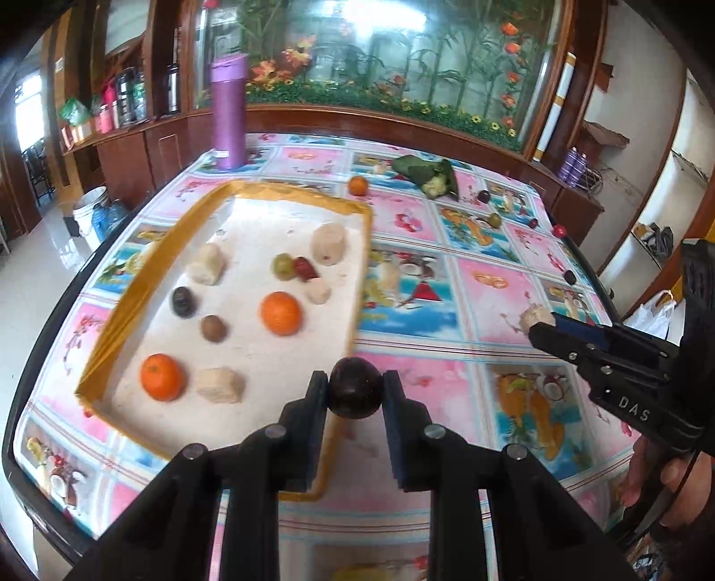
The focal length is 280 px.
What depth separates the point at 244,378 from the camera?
191 millimetres

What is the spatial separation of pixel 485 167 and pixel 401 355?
4.532ft

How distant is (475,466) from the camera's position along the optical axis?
2.58 inches

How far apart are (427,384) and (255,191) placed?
0.285m

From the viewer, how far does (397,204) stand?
15.56 inches

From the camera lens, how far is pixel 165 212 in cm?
31.5

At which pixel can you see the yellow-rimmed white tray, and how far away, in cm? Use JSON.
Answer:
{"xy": [134, 286], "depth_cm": 17.7}

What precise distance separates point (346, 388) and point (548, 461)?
0.214 m

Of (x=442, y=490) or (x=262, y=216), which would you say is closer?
(x=442, y=490)

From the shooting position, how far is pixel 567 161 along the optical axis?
98.3 cm

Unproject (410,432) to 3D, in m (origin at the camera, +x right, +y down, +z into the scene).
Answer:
(0.018, 0.039, 0.079)

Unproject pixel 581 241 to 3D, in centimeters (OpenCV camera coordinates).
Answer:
(145.3, -42.4, 126.0)

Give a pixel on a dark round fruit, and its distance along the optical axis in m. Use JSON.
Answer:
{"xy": [355, 392], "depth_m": 0.110}

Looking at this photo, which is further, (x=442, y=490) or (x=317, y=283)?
(x=317, y=283)

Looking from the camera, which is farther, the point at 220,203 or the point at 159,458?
the point at 220,203

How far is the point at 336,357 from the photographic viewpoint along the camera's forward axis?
8.45 inches

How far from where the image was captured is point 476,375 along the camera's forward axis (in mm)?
223

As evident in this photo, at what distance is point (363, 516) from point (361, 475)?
29 mm

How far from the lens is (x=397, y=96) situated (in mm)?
1001
